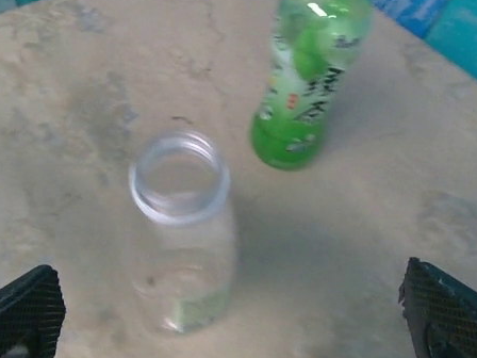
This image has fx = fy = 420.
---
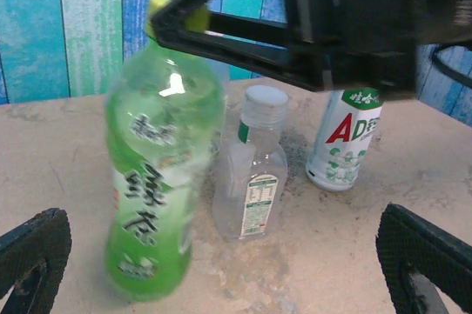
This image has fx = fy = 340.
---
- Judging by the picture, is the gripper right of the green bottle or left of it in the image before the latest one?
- Left.
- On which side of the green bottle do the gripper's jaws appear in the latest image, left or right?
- Right.
